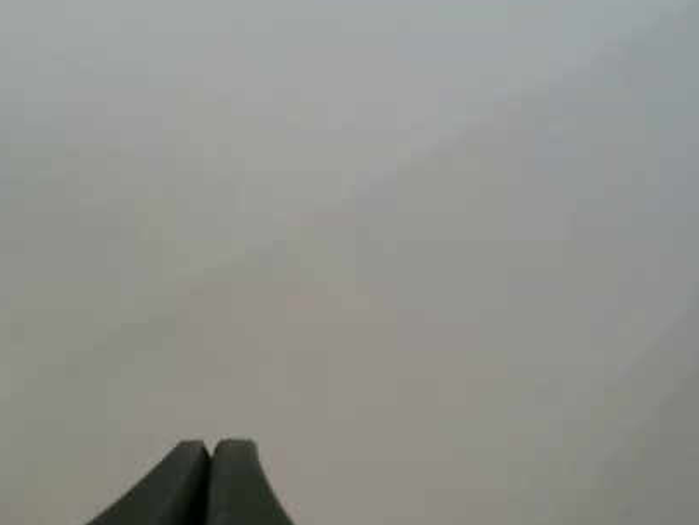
Measured in 3D, the distance from pixel (180, 187) to pixel (330, 54) is four inches.
In this photo, of pixel (466, 377) and pixel (180, 187), the one closer to the camera is pixel (180, 187).
Measured from the camera, pixel (237, 360) is sixteen inches away.
From where the picture was taken, pixel (554, 139) is about fifteen inches away.
By my estimate, pixel (358, 135) is fourteen inches from the camera.
Pixel (527, 56) lies at roughly fourteen inches from the camera.
By my estimate, pixel (330, 54) is thirteen inches from the camera.
In the real scene, pixel (466, 377) and pixel (527, 56) are separated by seven inches, point to point.
